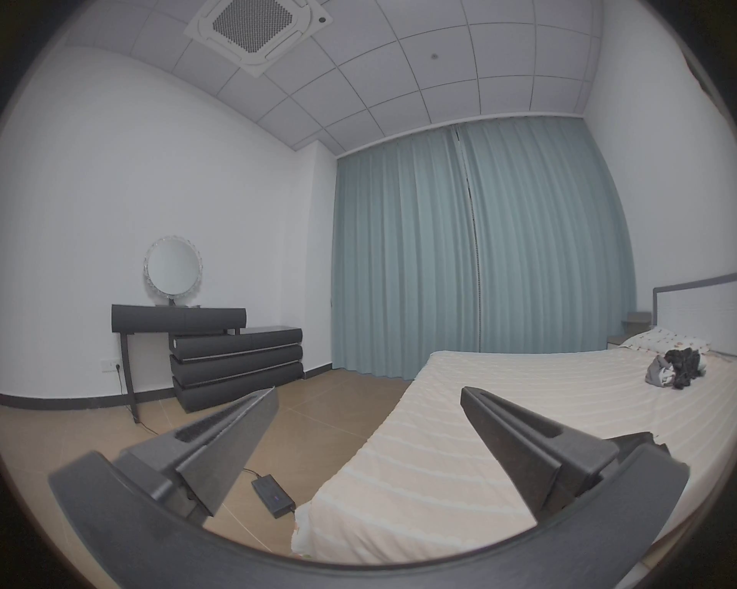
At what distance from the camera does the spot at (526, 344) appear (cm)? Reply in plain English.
Relative to the camera, the spot at (526, 344) sits at a depth of 145 cm.
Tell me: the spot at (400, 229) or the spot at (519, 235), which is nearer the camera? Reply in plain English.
Comparing the spot at (400, 229) with the spot at (519, 235), the nearer to the camera is the spot at (519, 235).
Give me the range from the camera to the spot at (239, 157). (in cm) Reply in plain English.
The spot at (239, 157) appears at a camera distance of 164 cm.
